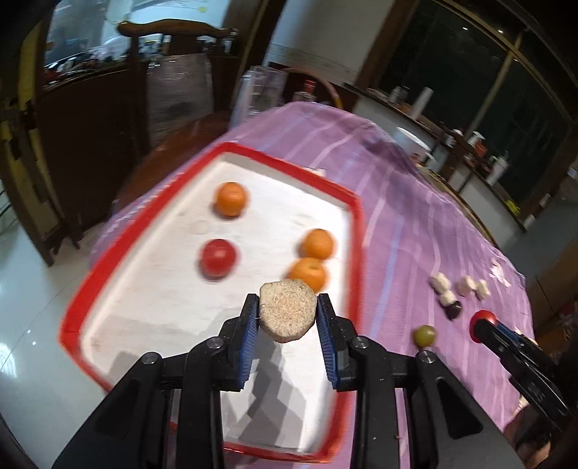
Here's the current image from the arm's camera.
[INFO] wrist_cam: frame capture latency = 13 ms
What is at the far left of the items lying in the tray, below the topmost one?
It is a round red object that looks like a small fruit.
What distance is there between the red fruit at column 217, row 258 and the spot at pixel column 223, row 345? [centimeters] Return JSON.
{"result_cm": 10}
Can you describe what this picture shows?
A black gripper holds a round beige object above a red-rimmed white tray with orange and red fruit-like items, on a table covered with a purple striped cloth.
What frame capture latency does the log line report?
The log line reports a frame capture latency of 13 ms.
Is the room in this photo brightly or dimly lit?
Fairly brightly lit
